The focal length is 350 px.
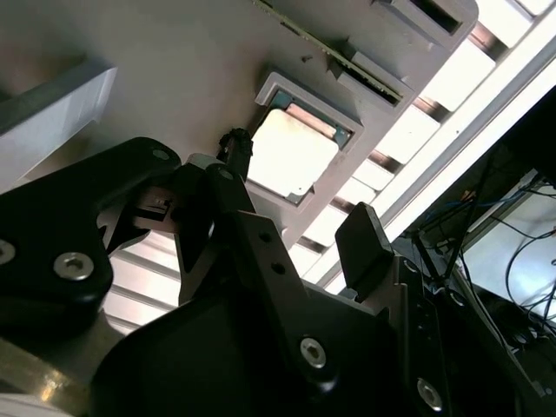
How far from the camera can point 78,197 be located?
0.079m

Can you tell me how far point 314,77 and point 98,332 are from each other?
0.500 feet

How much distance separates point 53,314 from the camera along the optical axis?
59 millimetres

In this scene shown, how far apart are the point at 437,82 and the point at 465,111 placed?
0.026 metres

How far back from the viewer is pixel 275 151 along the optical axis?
18.4 cm

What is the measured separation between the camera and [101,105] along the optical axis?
0.596 feet

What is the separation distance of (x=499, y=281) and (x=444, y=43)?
57.70 inches

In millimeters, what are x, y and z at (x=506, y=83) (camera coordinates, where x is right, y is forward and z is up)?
(126, 187, 67)

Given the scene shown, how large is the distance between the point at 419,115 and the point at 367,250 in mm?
103

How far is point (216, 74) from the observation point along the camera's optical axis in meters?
0.176

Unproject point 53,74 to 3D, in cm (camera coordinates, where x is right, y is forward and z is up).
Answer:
(-11.5, 17.5, 6.8)

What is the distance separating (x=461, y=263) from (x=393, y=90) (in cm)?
127.4

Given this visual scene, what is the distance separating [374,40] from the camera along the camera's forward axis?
0.544ft

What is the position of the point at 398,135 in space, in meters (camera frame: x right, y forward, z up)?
(0.072, 0.203, 0.042)

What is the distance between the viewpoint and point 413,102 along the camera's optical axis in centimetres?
19.3

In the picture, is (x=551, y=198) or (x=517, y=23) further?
(x=551, y=198)

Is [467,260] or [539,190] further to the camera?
[467,260]

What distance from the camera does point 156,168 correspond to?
10.2cm

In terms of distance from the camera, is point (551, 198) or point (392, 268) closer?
point (392, 268)

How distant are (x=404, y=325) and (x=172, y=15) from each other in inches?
6.40

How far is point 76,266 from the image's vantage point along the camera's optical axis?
2.54 inches

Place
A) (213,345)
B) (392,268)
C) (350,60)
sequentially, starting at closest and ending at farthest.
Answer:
1. (213,345)
2. (392,268)
3. (350,60)

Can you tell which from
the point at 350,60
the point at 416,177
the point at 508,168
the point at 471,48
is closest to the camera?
the point at 350,60
